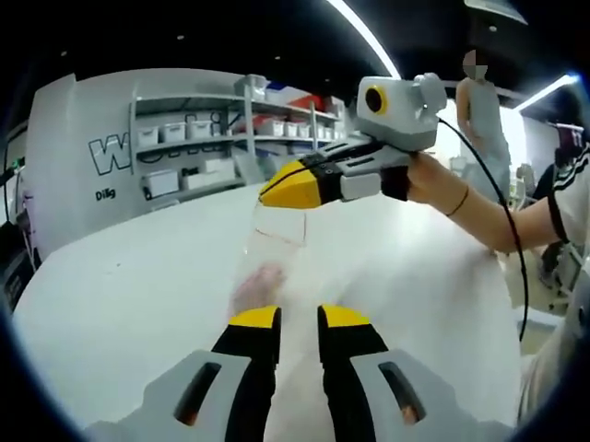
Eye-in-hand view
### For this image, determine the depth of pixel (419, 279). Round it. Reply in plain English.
The range from the camera to pixel (419, 279) is 0.21 meters.

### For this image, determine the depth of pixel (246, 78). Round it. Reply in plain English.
The range from the camera to pixel (246, 78) is 2.33 meters.

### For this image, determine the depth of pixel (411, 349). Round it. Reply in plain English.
The range from the camera to pixel (411, 349) is 0.12 meters.

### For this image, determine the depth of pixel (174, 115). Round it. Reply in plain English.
The range from the camera to pixel (174, 115) is 2.09 meters.

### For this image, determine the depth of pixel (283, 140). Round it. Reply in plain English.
The range from the camera to pixel (283, 140) is 3.23 meters.

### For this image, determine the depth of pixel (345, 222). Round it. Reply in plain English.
The range from the camera to pixel (345, 222) is 0.45 meters.

